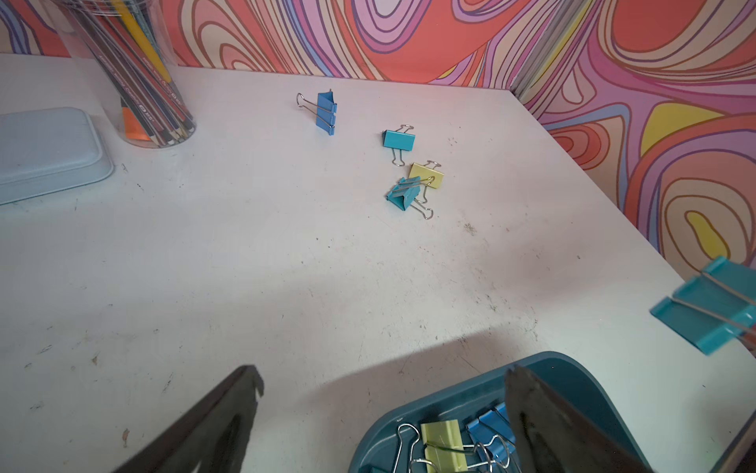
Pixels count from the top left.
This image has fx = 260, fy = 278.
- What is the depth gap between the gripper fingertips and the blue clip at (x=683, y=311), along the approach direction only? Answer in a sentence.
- The axial distance from the jaws to the blue clip at (x=683, y=311) is 6.8 cm.
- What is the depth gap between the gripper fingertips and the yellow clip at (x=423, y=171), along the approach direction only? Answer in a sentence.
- The axial distance from the jaws to the yellow clip at (x=423, y=171) is 34.1 cm.
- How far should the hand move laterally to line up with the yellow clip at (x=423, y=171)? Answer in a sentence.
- The side offset from the fingertips to the yellow clip at (x=423, y=171) works out to 6.9 cm to the right.
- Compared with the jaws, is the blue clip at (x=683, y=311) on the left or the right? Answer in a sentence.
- Relative to the end effector, the blue clip at (x=683, y=311) falls on the right.
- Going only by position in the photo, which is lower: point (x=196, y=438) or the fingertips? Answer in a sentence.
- Point (x=196, y=438) is lower in the photo.
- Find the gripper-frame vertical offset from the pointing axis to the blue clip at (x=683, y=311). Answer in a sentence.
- In the gripper frame, the vertical correction needed to align with the blue clip at (x=683, y=311) is 3.2 cm down.
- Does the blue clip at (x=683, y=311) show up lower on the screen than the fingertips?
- No.
